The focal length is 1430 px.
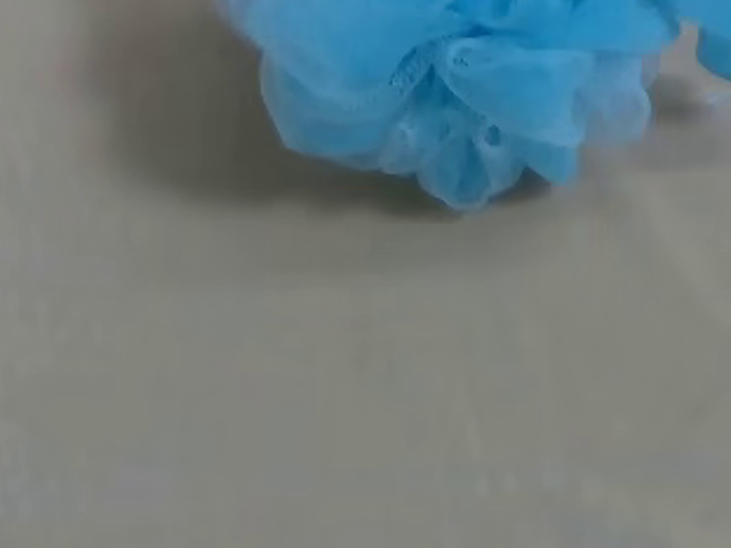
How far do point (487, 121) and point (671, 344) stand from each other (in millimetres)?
85

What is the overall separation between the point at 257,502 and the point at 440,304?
0.082 meters

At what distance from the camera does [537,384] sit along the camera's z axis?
0.408 metres

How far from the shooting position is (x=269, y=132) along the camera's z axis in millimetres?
464

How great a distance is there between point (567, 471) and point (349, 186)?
0.118 metres

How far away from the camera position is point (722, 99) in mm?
469

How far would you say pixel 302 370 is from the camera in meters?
0.412

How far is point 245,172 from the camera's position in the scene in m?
0.455

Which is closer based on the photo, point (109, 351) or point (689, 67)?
point (109, 351)

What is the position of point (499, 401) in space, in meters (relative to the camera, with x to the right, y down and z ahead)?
(0.038, 0.036, 0.405)

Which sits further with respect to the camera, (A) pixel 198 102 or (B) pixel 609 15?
(A) pixel 198 102

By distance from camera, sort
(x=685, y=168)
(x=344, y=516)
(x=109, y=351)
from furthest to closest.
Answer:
1. (x=685, y=168)
2. (x=109, y=351)
3. (x=344, y=516)

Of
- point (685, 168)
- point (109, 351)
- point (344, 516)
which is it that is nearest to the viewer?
point (344, 516)

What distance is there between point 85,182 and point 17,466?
10.0 centimetres

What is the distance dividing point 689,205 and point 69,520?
0.685 feet

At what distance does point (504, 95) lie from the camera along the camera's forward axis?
39.2 cm

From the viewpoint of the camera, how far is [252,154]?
45.9 cm

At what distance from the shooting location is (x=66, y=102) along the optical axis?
473 millimetres

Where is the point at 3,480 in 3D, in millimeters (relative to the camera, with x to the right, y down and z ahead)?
(-98, 57, 395)

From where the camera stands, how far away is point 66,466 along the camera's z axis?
0.397 meters

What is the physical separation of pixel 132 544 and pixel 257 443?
0.044 metres

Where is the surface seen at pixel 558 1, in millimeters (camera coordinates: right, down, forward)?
(52, -73, 387)

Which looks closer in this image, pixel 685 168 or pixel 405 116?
pixel 405 116
